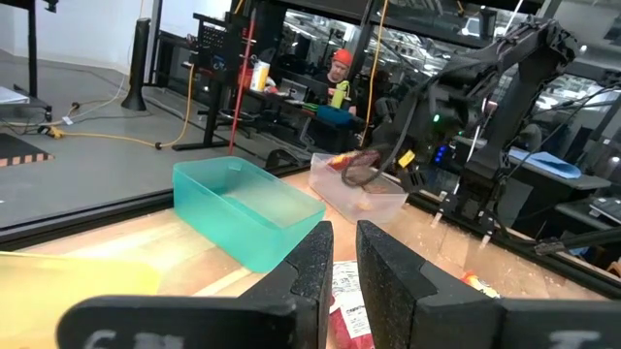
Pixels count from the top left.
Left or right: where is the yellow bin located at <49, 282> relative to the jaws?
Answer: left
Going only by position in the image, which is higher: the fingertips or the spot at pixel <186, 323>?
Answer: the fingertips
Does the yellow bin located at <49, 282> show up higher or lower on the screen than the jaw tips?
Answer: lower
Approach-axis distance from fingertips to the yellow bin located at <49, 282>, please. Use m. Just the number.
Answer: 0.08
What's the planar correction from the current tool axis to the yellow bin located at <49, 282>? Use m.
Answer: left by 0.19 and down by 0.09
